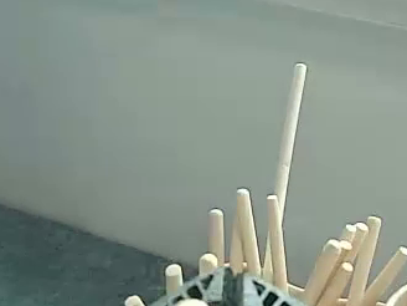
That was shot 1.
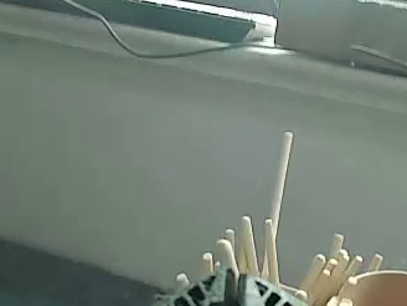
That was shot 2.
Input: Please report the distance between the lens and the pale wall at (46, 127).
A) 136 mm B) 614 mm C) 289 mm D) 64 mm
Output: B
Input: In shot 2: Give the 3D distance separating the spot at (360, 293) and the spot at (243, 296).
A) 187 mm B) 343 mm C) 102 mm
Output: A
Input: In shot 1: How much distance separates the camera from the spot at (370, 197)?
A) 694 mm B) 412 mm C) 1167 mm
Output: B
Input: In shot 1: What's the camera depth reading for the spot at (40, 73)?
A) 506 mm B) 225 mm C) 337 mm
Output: A
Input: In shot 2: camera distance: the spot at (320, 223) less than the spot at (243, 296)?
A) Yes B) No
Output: B
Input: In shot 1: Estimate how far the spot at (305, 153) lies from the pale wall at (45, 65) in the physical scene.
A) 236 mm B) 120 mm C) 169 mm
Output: A
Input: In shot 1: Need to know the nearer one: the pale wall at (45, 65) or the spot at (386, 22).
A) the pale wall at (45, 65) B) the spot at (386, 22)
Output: B
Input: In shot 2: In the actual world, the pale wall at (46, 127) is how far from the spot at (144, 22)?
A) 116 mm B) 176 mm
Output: B
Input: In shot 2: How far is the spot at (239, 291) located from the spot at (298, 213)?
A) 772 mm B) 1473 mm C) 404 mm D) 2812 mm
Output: C
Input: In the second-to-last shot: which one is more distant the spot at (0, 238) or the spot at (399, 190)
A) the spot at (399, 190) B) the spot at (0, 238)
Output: B
